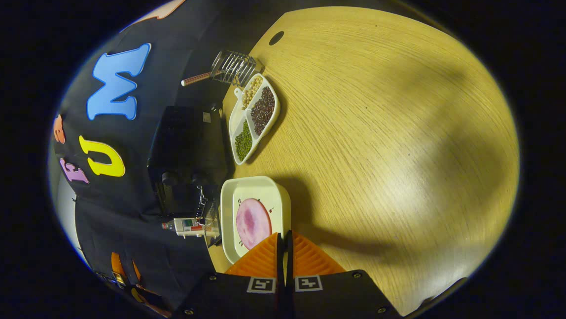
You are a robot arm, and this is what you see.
lens-to-point (x=189, y=88) distance: 402 mm.
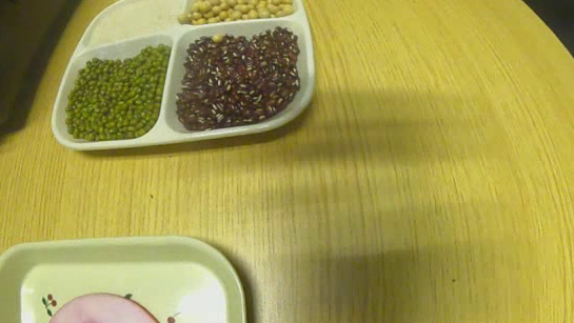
lens-to-point (x=181, y=195) distance: 174 mm.
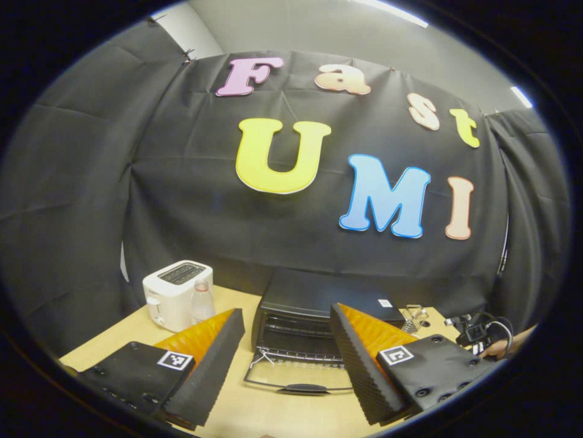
lens-to-point (x=295, y=212) distance: 675 mm.
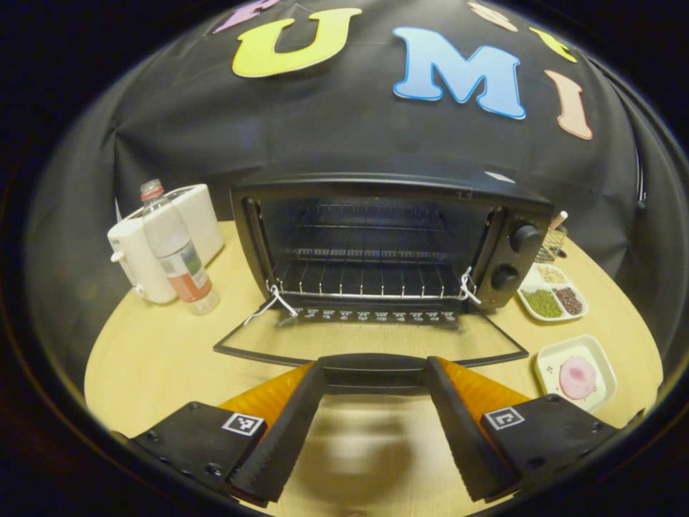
lens-to-point (x=512, y=355) distance: 205 mm.
